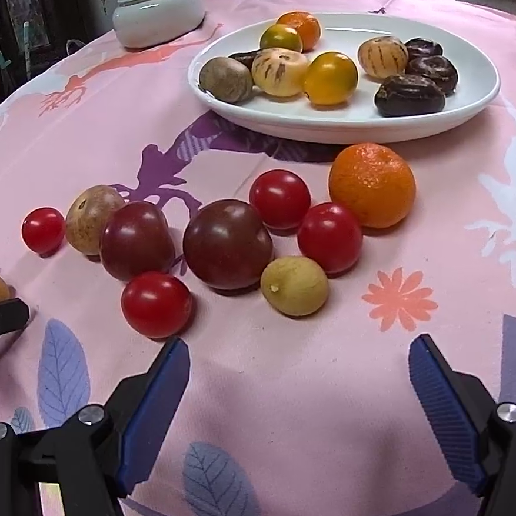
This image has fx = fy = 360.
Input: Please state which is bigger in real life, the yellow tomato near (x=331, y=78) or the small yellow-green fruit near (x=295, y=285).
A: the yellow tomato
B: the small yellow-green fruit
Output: A
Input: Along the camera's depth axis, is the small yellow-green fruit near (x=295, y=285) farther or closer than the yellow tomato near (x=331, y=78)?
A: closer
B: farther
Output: A
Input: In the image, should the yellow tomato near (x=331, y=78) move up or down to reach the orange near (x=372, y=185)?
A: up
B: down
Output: B
